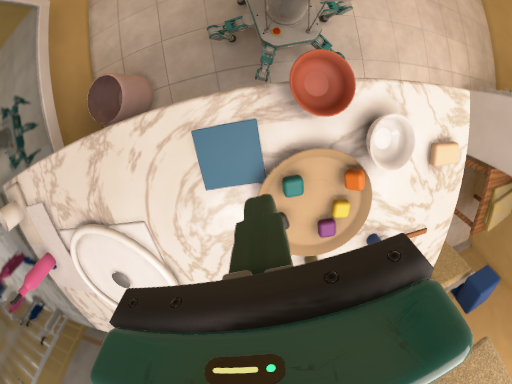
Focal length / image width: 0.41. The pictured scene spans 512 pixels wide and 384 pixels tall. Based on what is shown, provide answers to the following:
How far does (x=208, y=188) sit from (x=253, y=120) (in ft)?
0.468

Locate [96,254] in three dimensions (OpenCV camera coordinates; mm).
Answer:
(-444, 174, 448)

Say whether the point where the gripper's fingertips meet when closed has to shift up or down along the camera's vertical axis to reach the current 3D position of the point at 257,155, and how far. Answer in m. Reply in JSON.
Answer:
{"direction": "up", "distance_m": 0.072}

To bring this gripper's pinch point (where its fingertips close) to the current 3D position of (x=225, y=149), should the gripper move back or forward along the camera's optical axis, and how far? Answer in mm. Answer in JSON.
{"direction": "forward", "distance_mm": 186}

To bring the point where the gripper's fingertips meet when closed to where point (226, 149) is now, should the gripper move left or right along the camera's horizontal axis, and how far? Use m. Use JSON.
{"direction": "left", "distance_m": 0.053}

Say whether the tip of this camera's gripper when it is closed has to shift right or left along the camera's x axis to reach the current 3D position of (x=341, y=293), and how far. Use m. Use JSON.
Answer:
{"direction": "right", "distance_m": 0.019}

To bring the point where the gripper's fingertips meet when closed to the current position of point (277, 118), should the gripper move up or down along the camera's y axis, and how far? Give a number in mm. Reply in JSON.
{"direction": "up", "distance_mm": 129}

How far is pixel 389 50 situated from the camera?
0.952 metres

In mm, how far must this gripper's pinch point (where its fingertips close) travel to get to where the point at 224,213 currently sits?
253

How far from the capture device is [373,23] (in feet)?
2.892

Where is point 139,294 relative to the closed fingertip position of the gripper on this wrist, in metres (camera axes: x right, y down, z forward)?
(-0.050, 0.029, -0.086)

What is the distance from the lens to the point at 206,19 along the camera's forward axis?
2.998ft

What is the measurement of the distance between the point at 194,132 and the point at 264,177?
0.462ft

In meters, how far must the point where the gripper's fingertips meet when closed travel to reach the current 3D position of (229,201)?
0.238

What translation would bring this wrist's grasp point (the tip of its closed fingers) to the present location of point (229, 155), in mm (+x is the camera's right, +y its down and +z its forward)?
(-48, -72, 191)

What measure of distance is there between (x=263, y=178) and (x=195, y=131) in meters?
0.140

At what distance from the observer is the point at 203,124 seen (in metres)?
0.325

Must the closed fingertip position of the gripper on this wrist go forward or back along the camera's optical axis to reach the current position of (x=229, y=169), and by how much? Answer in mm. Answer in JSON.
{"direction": "forward", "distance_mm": 201}

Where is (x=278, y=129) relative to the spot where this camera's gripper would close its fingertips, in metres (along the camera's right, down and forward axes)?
(0.033, -0.113, 0.177)

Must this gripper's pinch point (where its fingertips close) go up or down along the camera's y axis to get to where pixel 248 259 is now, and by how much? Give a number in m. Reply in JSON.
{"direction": "down", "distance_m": 0.019}
